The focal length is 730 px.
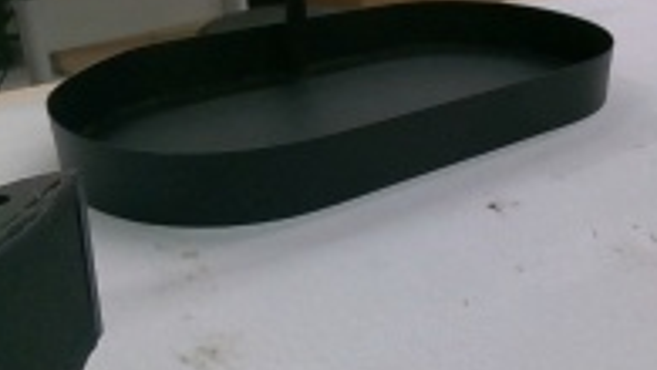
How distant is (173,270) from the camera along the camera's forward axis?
250 millimetres

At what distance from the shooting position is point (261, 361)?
0.206 meters

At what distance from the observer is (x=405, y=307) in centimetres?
22.6

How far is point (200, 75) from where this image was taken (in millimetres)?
398

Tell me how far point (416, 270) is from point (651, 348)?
76 millimetres

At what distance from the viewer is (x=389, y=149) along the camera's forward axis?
0.952ft

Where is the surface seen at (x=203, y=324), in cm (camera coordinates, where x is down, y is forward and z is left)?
(4.2, 22.3, 3.7)

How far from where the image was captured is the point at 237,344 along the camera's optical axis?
0.213 metres

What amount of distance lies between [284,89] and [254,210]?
14.7cm

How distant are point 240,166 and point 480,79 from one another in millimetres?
201

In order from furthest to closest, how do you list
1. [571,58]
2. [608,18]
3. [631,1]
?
[631,1], [608,18], [571,58]

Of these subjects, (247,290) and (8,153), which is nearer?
(247,290)

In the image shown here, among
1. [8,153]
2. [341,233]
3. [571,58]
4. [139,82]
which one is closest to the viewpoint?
[341,233]

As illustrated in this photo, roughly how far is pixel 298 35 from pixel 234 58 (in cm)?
3.8

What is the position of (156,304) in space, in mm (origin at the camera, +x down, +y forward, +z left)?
(37, 233, 53)

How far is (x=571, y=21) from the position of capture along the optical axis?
42.4 centimetres

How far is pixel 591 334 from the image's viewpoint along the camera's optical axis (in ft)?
0.687

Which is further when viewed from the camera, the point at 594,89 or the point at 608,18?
the point at 608,18

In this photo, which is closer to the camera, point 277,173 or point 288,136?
point 277,173

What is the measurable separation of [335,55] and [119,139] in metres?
0.149

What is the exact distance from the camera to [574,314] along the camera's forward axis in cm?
21.8

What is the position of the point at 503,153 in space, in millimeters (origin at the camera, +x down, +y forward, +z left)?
(-15, 325, -79)

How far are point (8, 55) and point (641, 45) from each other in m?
2.604
